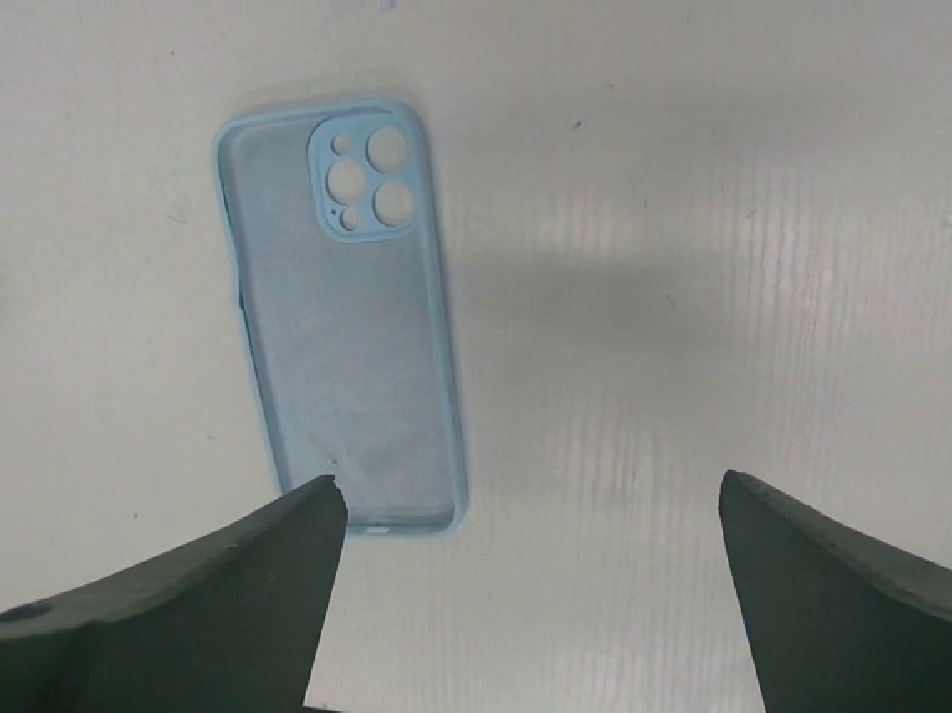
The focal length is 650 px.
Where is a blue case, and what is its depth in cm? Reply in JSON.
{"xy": [337, 275], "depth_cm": 25.2}
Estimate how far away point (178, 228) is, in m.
0.261
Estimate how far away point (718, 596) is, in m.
0.259
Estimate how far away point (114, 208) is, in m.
0.263
